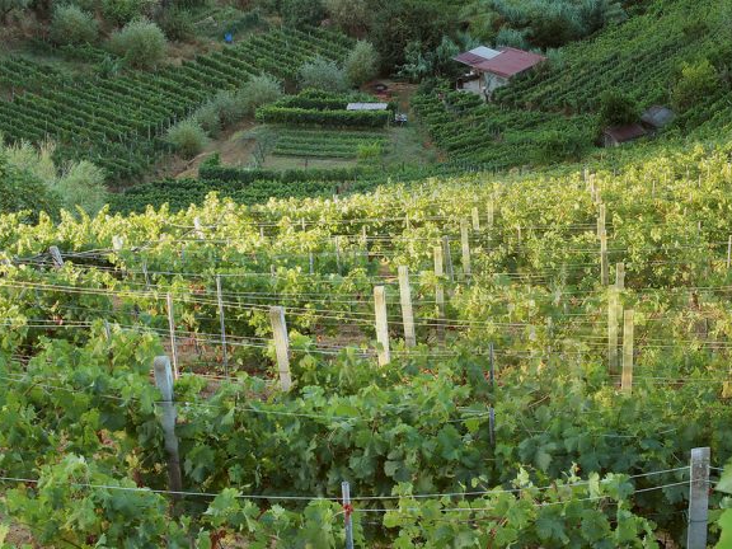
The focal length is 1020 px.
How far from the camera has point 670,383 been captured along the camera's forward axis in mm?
8194

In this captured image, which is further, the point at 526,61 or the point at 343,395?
the point at 526,61

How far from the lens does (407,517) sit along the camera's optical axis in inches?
212

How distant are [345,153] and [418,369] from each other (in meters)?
34.2

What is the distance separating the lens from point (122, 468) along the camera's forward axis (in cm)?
678

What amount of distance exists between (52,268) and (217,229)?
3153 millimetres

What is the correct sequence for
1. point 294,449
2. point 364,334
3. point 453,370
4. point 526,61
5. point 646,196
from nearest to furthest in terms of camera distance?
point 294,449
point 453,370
point 364,334
point 646,196
point 526,61

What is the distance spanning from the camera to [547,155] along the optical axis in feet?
120

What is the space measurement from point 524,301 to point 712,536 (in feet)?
13.2

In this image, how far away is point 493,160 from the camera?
38.8 meters

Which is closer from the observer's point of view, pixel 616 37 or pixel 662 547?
pixel 662 547

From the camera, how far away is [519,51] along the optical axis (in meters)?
48.8

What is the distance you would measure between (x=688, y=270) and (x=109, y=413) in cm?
829

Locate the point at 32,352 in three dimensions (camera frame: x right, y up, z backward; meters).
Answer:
(-3.50, -0.82, -10.65)

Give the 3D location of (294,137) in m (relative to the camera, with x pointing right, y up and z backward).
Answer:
(-3.07, 5.84, -43.51)

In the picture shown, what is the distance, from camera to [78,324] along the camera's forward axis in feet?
31.7

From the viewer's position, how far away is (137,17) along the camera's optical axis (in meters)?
52.2

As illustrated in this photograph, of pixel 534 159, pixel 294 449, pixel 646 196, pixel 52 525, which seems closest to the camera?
pixel 52 525

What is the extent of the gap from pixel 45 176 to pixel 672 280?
2097cm

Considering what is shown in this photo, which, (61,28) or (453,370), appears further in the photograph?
(61,28)

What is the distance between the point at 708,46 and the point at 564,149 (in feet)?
32.3

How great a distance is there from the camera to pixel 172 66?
5029 centimetres

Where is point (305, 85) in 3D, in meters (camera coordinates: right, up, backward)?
(-2.94, 9.20, -49.60)
